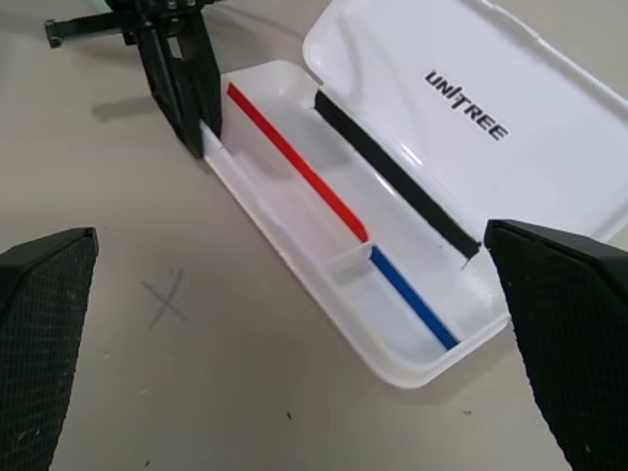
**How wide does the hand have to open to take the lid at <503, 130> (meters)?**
About 0.093 m

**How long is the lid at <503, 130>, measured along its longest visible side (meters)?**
About 0.190 m

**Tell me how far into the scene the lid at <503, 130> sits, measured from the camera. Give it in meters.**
About 0.285 m

